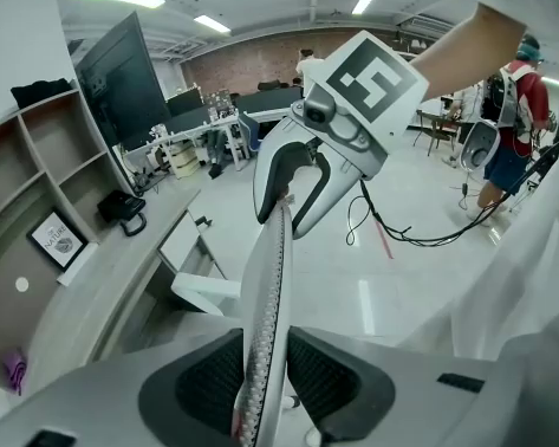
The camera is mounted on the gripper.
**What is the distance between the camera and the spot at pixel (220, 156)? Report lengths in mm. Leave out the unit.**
2757

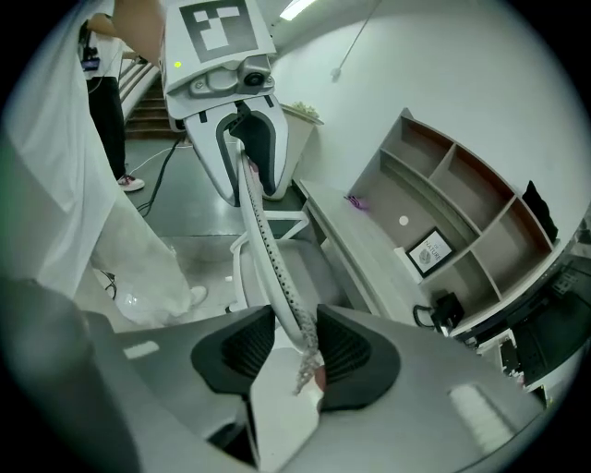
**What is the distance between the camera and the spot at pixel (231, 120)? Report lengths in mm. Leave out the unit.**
102

